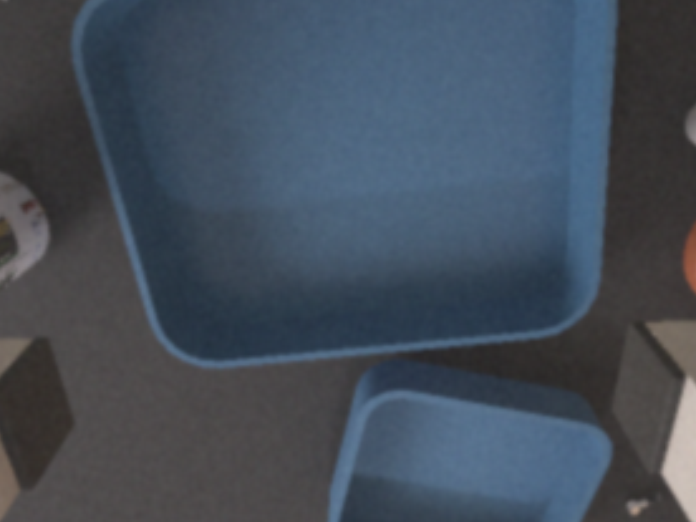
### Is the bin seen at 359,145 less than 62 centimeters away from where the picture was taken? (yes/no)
yes

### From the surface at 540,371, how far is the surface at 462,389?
It's about 6.4 centimeters.

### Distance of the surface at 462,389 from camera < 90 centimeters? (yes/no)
yes

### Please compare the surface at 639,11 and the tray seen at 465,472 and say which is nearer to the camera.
It looks like the surface at 639,11 is nearer.

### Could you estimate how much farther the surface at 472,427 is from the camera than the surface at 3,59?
It's 8.3 centimeters deeper.

